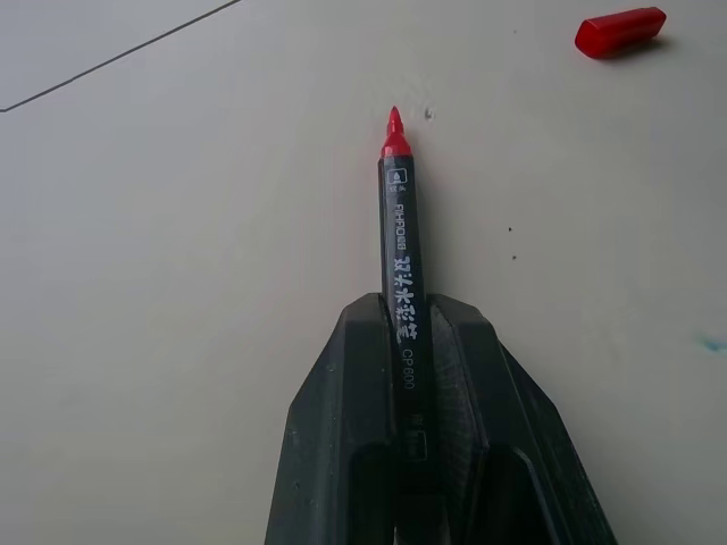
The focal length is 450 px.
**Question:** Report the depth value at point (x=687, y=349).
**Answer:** approximately 10.0cm

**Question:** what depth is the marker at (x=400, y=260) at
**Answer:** approximately 9.8cm

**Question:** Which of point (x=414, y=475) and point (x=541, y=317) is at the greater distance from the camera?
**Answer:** point (x=541, y=317)

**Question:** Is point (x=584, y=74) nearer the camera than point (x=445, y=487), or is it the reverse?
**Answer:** point (x=445, y=487)

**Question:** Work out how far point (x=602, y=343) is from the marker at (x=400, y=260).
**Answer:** approximately 5.0cm

